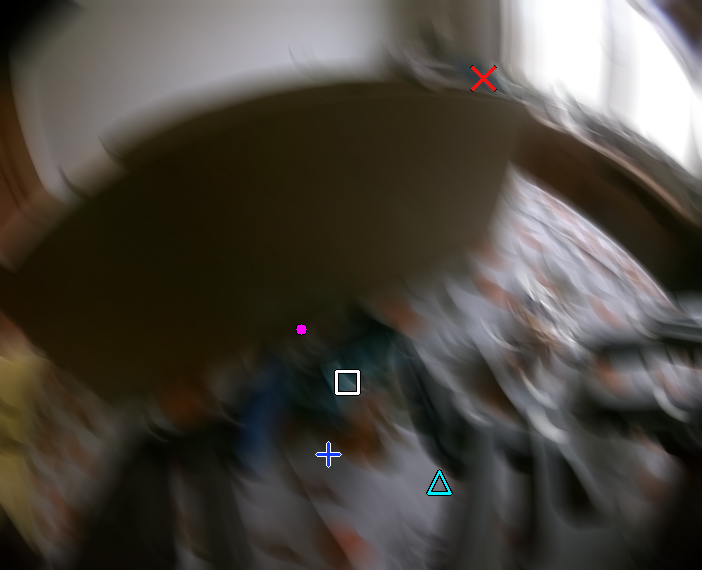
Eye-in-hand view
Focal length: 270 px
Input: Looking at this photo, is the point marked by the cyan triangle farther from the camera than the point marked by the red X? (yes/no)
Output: no
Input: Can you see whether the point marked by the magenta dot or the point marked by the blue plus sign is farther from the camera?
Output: the point marked by the magenta dot
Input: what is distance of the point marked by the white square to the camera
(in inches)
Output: 4.7 in
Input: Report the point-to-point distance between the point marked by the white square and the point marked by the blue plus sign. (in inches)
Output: 1.5 in
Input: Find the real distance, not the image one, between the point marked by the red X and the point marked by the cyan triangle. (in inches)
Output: 78.4 in
